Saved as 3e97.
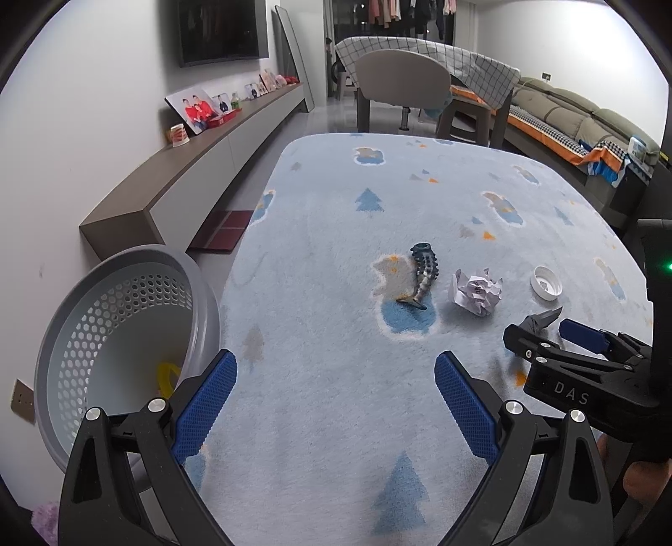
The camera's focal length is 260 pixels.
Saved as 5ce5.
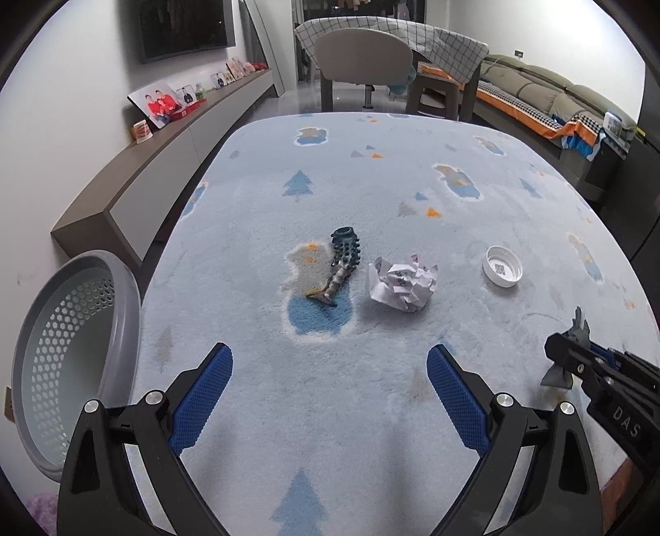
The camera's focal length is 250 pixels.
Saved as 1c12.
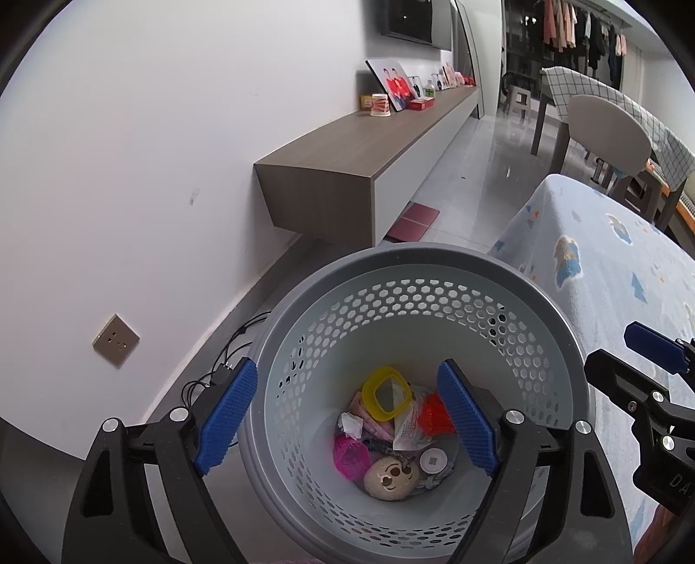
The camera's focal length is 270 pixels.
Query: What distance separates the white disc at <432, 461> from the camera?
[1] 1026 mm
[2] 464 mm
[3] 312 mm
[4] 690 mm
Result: [3] 312 mm
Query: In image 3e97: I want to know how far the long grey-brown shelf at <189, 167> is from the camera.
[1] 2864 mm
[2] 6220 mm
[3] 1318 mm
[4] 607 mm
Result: [4] 607 mm
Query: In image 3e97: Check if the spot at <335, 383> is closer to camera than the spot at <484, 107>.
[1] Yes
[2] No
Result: [1] Yes
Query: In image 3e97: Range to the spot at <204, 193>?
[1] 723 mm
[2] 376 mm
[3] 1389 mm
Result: [1] 723 mm
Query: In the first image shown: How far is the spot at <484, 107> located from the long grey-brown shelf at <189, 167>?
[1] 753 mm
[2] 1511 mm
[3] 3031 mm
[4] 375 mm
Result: [2] 1511 mm
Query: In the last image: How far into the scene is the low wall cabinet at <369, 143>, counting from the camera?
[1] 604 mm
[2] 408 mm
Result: [1] 604 mm
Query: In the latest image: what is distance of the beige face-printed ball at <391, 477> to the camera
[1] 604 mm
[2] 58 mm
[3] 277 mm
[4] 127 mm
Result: [3] 277 mm
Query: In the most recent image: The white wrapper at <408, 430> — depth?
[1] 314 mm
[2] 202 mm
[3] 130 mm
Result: [1] 314 mm
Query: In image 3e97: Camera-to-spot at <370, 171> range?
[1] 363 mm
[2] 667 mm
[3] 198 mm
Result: [1] 363 mm
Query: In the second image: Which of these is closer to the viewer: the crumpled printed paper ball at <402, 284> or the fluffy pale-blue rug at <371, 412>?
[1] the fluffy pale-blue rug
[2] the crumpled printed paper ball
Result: [1] the fluffy pale-blue rug
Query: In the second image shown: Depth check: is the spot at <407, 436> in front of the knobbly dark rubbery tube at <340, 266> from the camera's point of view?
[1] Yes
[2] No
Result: [1] Yes
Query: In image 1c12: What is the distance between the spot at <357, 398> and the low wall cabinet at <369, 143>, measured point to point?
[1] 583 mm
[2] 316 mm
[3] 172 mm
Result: [1] 583 mm
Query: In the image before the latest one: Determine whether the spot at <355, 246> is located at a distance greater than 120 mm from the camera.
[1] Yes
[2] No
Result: [1] Yes
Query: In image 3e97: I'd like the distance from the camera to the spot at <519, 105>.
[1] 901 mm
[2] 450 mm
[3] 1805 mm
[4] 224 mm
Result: [3] 1805 mm
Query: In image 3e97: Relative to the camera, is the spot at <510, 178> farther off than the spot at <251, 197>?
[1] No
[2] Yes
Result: [1] No
